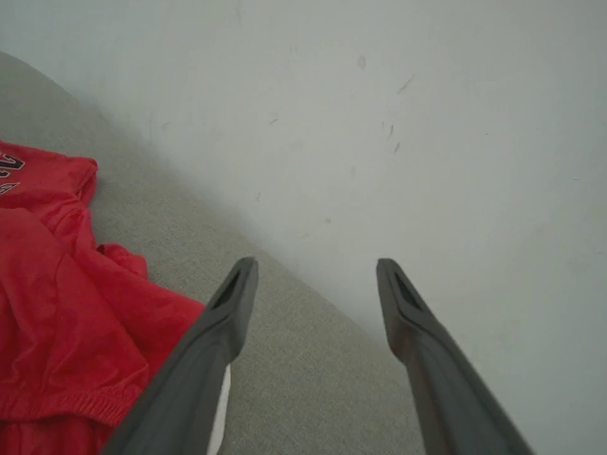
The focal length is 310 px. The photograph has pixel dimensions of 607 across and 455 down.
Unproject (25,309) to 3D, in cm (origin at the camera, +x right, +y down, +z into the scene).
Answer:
(-17.2, 5.1, 19.5)

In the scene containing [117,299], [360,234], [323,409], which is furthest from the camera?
[360,234]

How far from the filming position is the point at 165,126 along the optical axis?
1.731 ft

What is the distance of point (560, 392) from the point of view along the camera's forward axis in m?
0.382

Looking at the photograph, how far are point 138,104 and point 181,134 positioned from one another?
12.5 cm

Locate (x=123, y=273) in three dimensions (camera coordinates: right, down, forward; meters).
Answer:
(-0.136, 0.035, 0.240)

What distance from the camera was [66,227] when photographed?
0.261m

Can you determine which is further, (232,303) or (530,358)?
(530,358)

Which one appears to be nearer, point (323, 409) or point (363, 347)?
point (323, 409)

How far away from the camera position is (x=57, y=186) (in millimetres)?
299

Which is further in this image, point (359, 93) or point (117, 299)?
point (359, 93)

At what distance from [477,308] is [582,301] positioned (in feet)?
0.368

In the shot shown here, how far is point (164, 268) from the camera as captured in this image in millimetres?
311

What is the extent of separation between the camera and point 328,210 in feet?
1.433

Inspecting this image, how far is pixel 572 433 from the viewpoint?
394mm

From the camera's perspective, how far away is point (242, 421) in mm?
240

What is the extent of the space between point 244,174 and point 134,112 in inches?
10.42

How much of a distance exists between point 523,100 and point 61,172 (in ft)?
1.519

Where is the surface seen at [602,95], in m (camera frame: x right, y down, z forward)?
(0.271, -0.120, 0.261)

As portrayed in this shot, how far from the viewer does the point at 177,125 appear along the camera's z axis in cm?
51.1

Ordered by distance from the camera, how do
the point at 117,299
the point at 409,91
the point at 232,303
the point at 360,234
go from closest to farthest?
the point at 232,303 → the point at 117,299 → the point at 409,91 → the point at 360,234

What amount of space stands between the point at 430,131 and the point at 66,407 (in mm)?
379

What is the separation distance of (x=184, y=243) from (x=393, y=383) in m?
0.281
